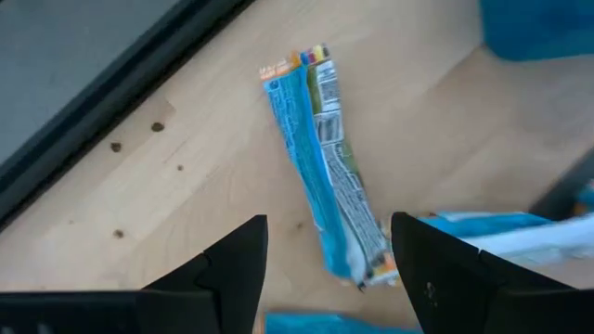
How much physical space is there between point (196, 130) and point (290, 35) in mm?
82

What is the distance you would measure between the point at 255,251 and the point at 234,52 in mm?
140

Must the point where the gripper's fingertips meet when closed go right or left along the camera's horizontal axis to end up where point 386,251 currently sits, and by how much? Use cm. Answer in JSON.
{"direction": "right", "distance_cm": 3.7}

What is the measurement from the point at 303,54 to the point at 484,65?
108 millimetres

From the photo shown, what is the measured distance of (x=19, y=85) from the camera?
18.4 cm

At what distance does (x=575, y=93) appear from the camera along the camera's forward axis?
0.173 m

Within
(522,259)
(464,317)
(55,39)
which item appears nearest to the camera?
(464,317)

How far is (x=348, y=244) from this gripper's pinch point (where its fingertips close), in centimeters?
5.6

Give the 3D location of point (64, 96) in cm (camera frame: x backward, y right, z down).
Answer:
(-18.0, -14.3, -4.5)

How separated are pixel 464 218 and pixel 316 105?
10.5 centimetres

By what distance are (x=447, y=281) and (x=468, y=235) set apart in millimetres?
104

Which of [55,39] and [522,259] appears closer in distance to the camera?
[522,259]

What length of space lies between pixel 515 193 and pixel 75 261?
275mm

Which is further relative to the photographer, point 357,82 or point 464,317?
point 357,82

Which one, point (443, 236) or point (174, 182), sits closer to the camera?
point (443, 236)

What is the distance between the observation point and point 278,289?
183 mm

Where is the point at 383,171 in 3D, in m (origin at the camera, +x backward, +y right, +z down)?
(-0.180, 0.050, 0.001)

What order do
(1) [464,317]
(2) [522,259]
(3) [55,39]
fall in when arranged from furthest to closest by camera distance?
(3) [55,39]
(2) [522,259]
(1) [464,317]

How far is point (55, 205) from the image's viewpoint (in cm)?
19.1

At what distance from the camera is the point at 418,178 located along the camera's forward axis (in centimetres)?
17.9

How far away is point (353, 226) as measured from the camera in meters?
0.159

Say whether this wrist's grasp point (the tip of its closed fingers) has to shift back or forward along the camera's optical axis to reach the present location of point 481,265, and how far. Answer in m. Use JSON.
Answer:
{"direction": "back", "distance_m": 0.043}

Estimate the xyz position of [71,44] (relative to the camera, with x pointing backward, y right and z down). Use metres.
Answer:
(-0.183, -0.141, -0.078)

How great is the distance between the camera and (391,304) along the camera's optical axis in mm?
179

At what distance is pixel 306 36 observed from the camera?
18.3 centimetres

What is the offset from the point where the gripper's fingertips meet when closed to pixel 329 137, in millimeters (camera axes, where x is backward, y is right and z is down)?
(-54, 6, -37)

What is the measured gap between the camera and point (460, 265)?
6.7 centimetres
